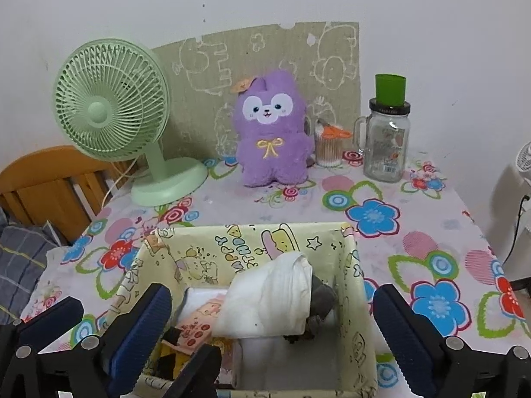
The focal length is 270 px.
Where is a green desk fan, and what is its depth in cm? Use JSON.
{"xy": [118, 116], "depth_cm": 33.1}
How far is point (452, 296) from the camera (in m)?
0.248
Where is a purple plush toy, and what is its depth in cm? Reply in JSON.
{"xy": [274, 129], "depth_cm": 44.0}
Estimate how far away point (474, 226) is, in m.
0.328
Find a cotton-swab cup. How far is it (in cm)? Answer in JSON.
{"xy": [330, 146], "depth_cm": 48.5}
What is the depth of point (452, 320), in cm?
22.4
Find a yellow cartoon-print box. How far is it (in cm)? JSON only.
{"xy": [356, 306], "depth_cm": 16.8}
